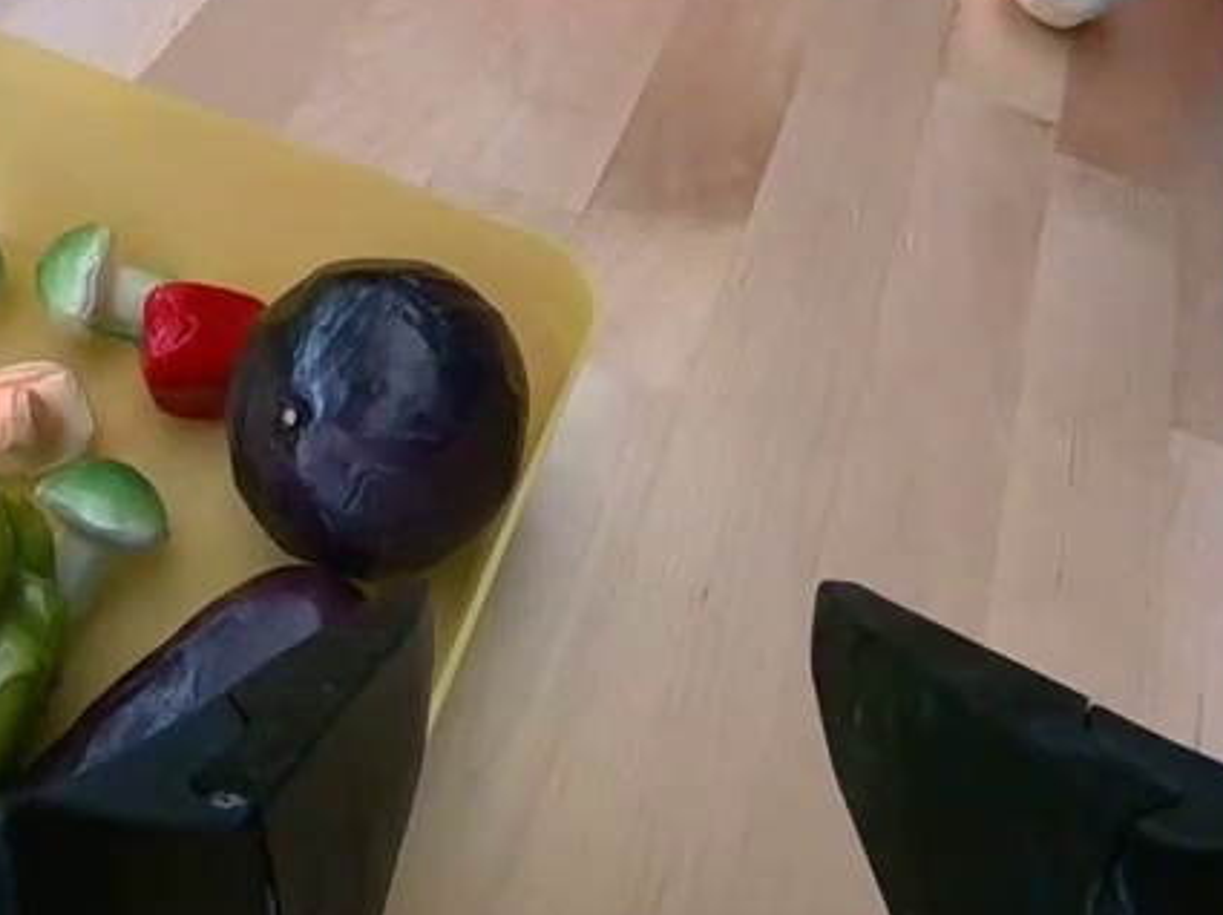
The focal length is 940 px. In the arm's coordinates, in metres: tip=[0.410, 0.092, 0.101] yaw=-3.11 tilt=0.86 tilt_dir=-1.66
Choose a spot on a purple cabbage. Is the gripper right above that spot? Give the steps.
Purple cabbage: pixel (378, 412)
Spot straight below the gripper: (513, 786)
Error right in the picture ~ -0.032 m
Error up in the picture ~ 0.057 m
Picture right, in the arm's axes = (cos(yaw), sin(yaw)) = (cos(-3.11), sin(-3.11)) = (-1.000, -0.032)
Picture up, in the arm's axes = (-sin(yaw), cos(yaw)) = (0.032, -1.000)
Move = error right * picture right + error up * picture up = -0.032 * (-1.000, -0.032) + 0.057 * (0.032, -1.000) = (0.034, -0.056) m
Target = tip + move = (0.410, 0.092) + (0.034, -0.056) = (0.444, 0.036) m
Distance to move = sqrt(0.034**2 + (-0.056)**2) = 0.066 m
Lined up (within 0.02 m)? 0.066 >= 0.02, so no
